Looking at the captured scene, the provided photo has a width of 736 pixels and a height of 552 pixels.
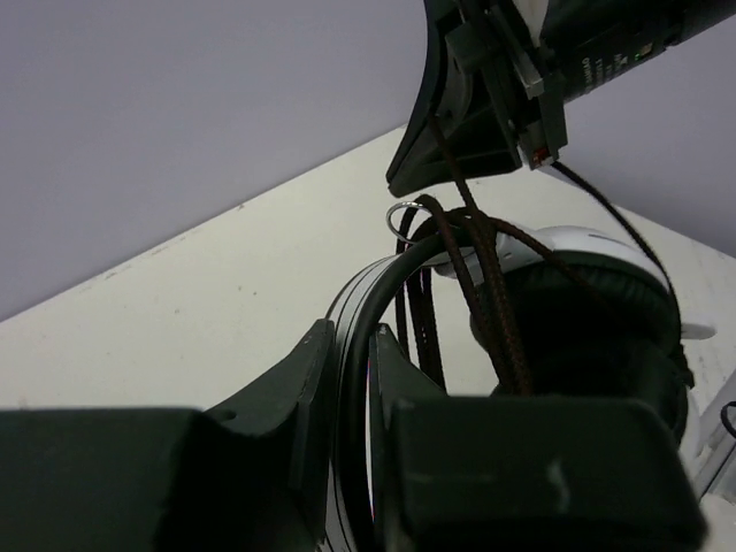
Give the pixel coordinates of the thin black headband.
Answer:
(385, 270)

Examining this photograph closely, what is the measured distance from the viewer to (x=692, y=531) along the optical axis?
0.030 m

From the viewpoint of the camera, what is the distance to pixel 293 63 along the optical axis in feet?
2.348

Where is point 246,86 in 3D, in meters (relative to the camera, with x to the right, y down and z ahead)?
(-0.191, -0.300, 0.686)

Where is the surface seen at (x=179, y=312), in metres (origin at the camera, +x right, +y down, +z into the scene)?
(-0.265, 0.042, 0.619)

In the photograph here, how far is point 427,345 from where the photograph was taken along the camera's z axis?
0.182 meters

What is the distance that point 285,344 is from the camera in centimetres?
57.0

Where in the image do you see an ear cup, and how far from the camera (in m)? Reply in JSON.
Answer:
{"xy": [587, 312], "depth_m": 0.210}

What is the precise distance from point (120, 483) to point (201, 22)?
27.72 inches

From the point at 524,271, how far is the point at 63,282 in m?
0.695

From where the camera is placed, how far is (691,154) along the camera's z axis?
25.28 inches

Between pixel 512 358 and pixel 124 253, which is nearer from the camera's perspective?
pixel 512 358

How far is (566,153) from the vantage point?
79.2 centimetres

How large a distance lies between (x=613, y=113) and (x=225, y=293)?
2.142ft

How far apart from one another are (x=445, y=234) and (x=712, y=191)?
0.680 metres

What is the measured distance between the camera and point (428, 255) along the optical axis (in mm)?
166

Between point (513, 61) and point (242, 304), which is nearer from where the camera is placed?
point (513, 61)

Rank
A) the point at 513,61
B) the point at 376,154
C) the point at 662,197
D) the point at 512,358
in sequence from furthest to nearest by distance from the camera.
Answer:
the point at 376,154 → the point at 662,197 → the point at 513,61 → the point at 512,358

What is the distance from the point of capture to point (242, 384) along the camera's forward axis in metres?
0.532
